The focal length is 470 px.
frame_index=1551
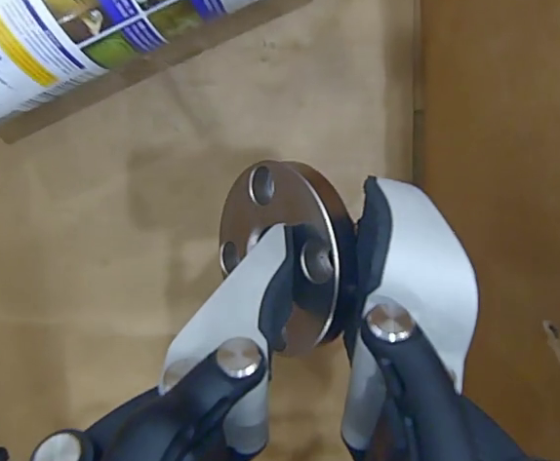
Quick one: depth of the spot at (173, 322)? Maybe 8.9 inches.
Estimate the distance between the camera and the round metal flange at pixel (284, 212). It's about 5.1 inches away.
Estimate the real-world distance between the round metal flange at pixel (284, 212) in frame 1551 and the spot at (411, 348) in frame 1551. roughly 2.3 inches
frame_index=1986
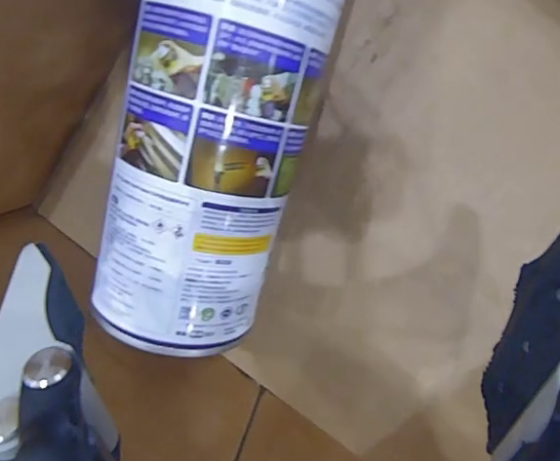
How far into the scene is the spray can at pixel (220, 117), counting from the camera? Somewhere near 5.4 inches.
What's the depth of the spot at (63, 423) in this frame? Roughly 3.0 inches from the viewpoint.
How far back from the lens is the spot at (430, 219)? Estimated at 7.9 inches.
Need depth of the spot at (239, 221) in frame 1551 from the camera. I'd estimate 5.9 inches.
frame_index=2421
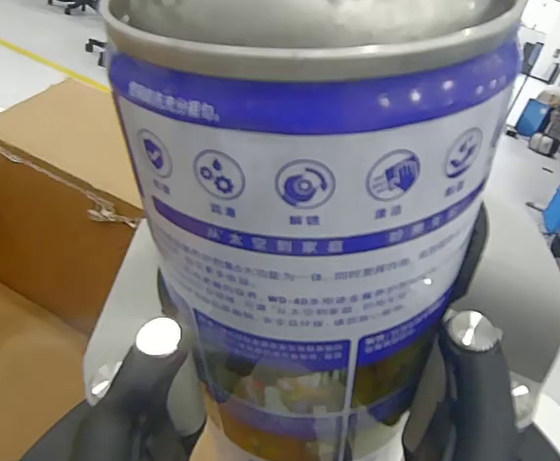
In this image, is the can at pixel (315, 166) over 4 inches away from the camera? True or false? False.
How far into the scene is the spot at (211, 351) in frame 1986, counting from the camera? I'd estimate 6.7 inches.
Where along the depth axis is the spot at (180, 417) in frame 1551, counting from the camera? Looks like 3.1 inches.
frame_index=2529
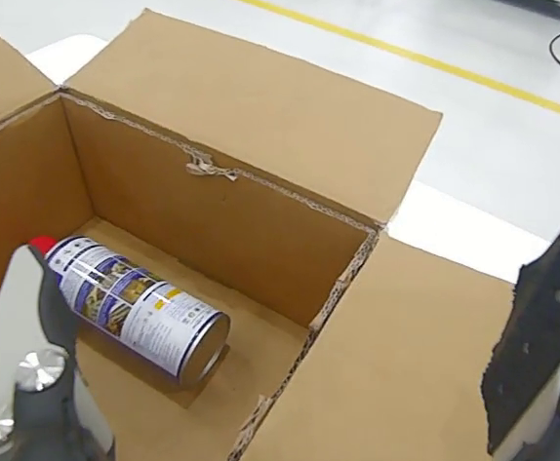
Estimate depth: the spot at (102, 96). Close to 15.5 inches.
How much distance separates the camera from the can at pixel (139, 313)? Somewhere near 14.3 inches.
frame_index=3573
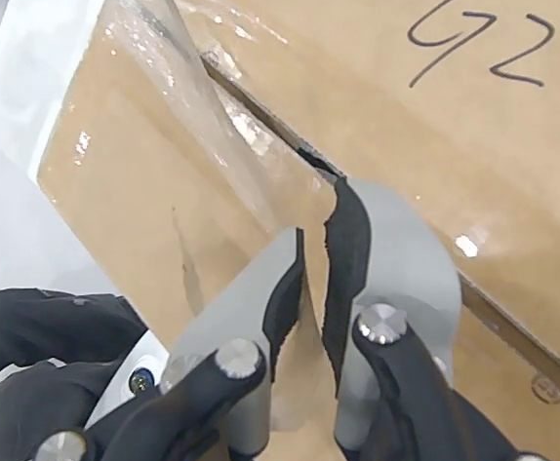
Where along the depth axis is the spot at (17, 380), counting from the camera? I'd estimate 31.0 inches.
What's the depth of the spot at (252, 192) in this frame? About 7.7 inches from the camera.
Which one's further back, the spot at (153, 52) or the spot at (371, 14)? The spot at (153, 52) lies farther out.
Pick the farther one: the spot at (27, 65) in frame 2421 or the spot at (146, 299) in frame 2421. The spot at (27, 65) in frame 2421, it's more distant.
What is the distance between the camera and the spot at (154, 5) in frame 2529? 100.5 inches or so.
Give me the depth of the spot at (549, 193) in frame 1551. The spot at (549, 193) in frame 1551 sits about 3.9 inches away.
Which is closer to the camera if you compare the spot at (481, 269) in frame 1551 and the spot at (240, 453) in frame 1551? The closer one is the spot at (240, 453) in frame 1551.
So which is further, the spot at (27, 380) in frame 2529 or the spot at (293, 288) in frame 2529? Looks like the spot at (293, 288) in frame 2529.
